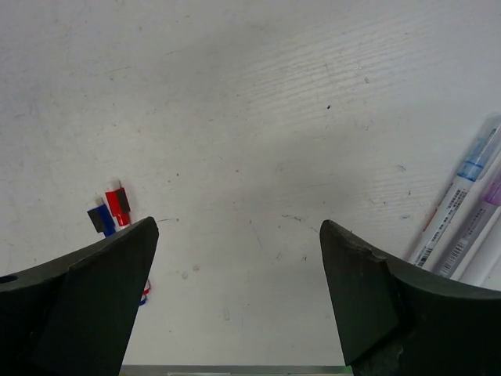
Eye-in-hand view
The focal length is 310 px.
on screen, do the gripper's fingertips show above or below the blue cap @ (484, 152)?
below
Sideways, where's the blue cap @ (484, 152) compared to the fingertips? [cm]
16.0 cm right
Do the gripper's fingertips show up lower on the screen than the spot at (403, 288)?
no
